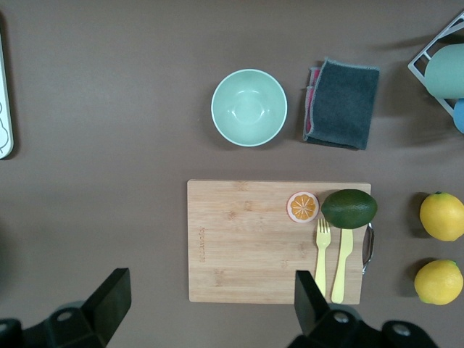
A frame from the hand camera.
Work out how far left or right the cutting board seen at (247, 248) is from the claw. Use cm. Answer in JSON. Count right as positive. Answer: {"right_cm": 4.0}
Along the approach axis, how far is the cutting board ahead of the jaws in cm? Answer in JSON. Answer: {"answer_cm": 34.6}
